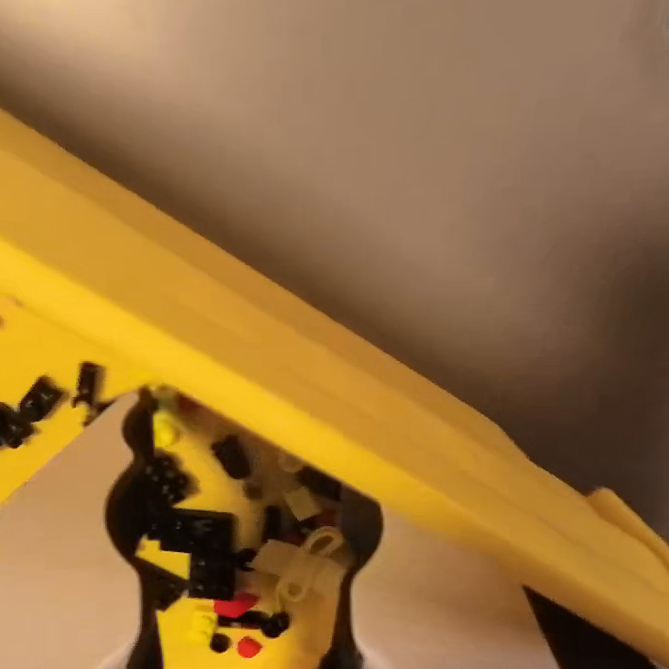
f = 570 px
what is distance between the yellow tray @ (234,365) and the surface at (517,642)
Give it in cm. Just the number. 5.2
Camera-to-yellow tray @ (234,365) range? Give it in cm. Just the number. 5.4
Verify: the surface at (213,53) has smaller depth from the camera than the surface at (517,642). no
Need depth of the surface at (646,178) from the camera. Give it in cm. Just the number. 15.4
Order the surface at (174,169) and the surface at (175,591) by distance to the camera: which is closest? surface at (174,169)
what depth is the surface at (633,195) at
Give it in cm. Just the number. 15.5
